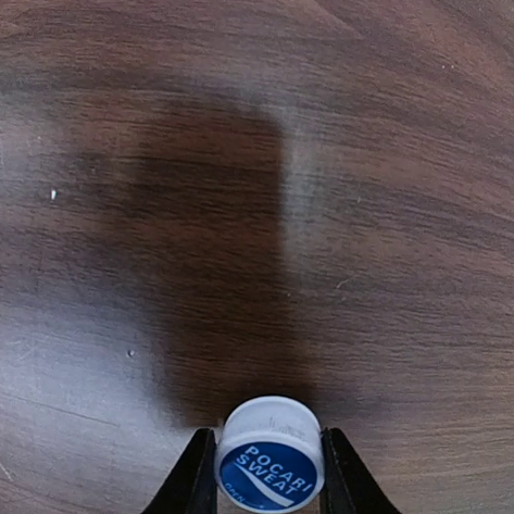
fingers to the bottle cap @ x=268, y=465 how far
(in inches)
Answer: The bottle cap @ x=268, y=465 is 0.6in away.
